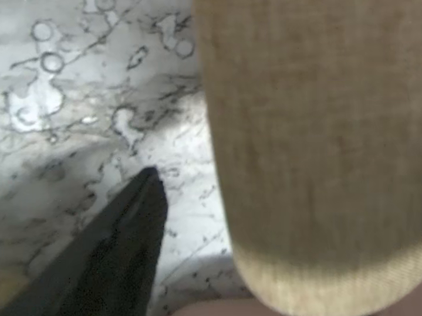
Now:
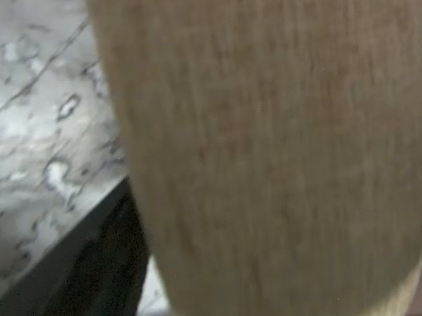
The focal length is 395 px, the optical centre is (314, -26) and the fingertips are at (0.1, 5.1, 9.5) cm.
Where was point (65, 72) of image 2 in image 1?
[136, 25]
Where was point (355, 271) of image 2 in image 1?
[398, 205]
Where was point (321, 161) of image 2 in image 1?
[375, 97]
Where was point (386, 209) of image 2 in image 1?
out of view
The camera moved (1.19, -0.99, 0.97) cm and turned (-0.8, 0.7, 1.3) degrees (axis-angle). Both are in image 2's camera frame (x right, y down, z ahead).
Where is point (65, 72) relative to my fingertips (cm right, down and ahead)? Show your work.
In image 1: (136, 25)
Lens distortion: small
Without the rotation = (136, 25) rotated by (0.8, -0.7, -1.3) degrees = (132, 24)
Disparity in x = 132 - 65 = 67 px
Pixels from centre = 132 - 314 = -182 px
Depth = (focal length * move right - pixels from centre * move ahead) / disparity = (395 * 1.19 - (-182) * 0.97) / 67 = (470.05 - (-176.54)) / 67 = 646.59 / 67 = 9.7 cm
Right of the camera ≈ -6.1 cm
Down from the camera ≈ 2.2 cm
Offset = (right, down, depth) - fingertips = (-6.1, 2.2, 9.7) - (0.1, 5.1, 9.5) = (-6.2, -2.9, 0.2) cm
Between the fingers? no
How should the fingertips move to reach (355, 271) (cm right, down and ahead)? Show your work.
In image 1: (398, 205)
Lens distortion: small
Without the rotation = (398, 205) rotated by (0.8, -0.7, -1.3) degrees = (397, 195)
Disparity in y = 195 - 271 = -76 px
Pixels from centre = 195 - (-26) = 221 px
Depth = (focal length * move down - pixels from centre * move ahead) / disparity = (395 * (-0.99) - 221 * 0.97) / (-76) = (-391.05 - 214.37) / (-76) = -605.42 / (-76) = 8.0 cm
Right of the camera ≈ 0.8 cm
Down from the camera ≈ 5.6 cm
Offset = (right, down, depth) - fingertips = (0.8, 5.6, 8.0) - (0.1, 5.1, 9.5) = (0.7, 0.5, -1.5) cm
Between the fingers? yes
